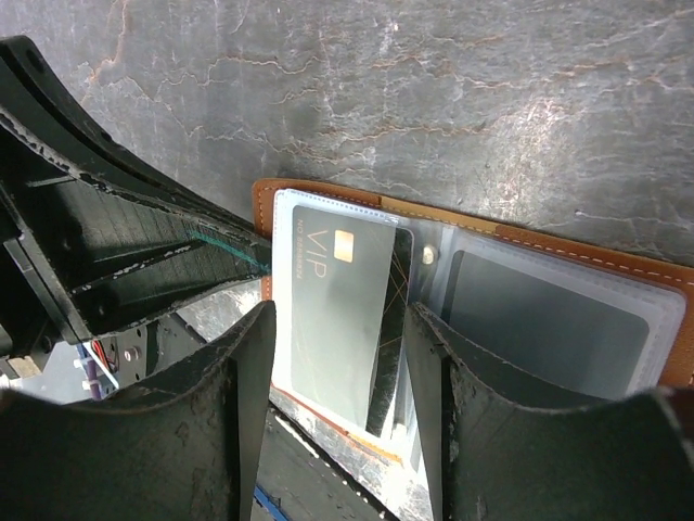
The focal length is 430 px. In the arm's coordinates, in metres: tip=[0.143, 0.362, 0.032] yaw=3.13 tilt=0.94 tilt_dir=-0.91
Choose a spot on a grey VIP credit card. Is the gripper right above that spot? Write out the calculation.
Grey VIP credit card: pixel (336, 299)
Spot straight below the gripper: (355, 306)
Gap right in the image ≈ -0.009 m
Gap up in the image ≈ 0.002 m
Image right, in the arm's axes = (cos(yaw), sin(yaw)) = (cos(3.13), sin(3.13)) = (-1.000, 0.012)
Image up, in the arm's axes = (-sin(yaw), cos(yaw)) = (-0.012, -1.000)
Move = gap right × image right + gap up × image up = -0.009 × (-1.000, 0.012) + 0.002 × (-0.012, -1.000) = (0.009, -0.002) m
Target = tip + move = (0.143, 0.362) + (0.009, -0.002) = (0.152, 0.360) m
Distance to move = √(0.009² + (-0.002)²) = 0.009 m
Lined up (within 0.02 m)? 0.009 < 0.02, so yes
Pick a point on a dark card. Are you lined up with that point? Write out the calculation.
Dark card: pixel (542, 315)
Spot straight below the gripper: (355, 306)
Gap right in the image ≈ 0.063 m
Gap up in the image ≈ 0.009 m, ignoring height (the point only appears below the landing spot because of the viewpoint)
Image right, in the arm's axes = (cos(yaw), sin(yaw)) = (cos(3.13), sin(3.13)) = (-1.000, 0.012)
Image up, in the arm's axes = (-sin(yaw), cos(yaw)) = (-0.012, -1.000)
Move = gap right × image right + gap up × image up = 0.063 × (-1.000, 0.012) + 0.009 × (-0.012, -1.000) = (-0.063, -0.008) m
Target = tip + move = (0.143, 0.362) + (-0.063, -0.008) = (0.080, 0.354) m
Distance to move = √((-0.063)² + (-0.008)²) = 0.064 m
Lined up (within 0.02 m)? 0.064 ≥ 0.02, so no
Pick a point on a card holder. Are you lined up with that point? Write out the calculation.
Card holder: pixel (521, 237)
Spot straight below the gripper: (355, 306)
Gap right in the image ≈ 0.054 m
Gap up in the image ≈ 0.030 m
Image right, in the arm's axes = (cos(yaw), sin(yaw)) = (cos(3.13), sin(3.13)) = (-1.000, 0.012)
Image up, in the arm's axes = (-sin(yaw), cos(yaw)) = (-0.012, -1.000)
Move = gap right × image right + gap up × image up = 0.054 × (-1.000, 0.012) + 0.030 × (-0.012, -1.000) = (-0.054, -0.029) m
Target = tip + move = (0.143, 0.362) + (-0.054, -0.029) = (0.089, 0.333) m
Distance to move = √((-0.054)² + (-0.029)²) = 0.061 m
Lined up (within 0.02 m)? 0.061 ≥ 0.02, so no
